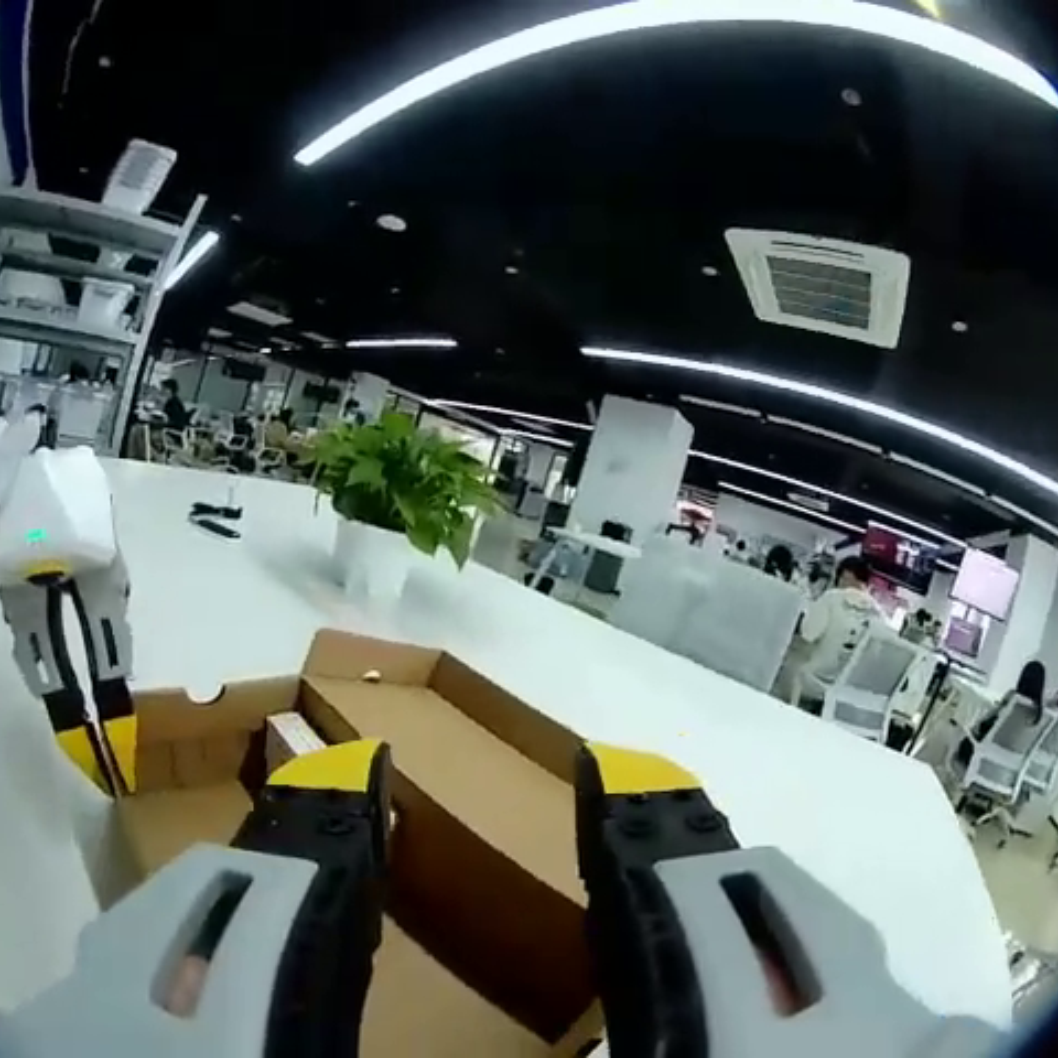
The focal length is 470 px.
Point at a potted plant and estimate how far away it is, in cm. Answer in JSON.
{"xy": [397, 483], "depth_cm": 74.8}
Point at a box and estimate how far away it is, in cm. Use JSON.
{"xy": [490, 827], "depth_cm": 21.9}
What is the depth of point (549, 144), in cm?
164.5
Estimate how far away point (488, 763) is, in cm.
31.1
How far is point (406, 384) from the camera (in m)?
4.957
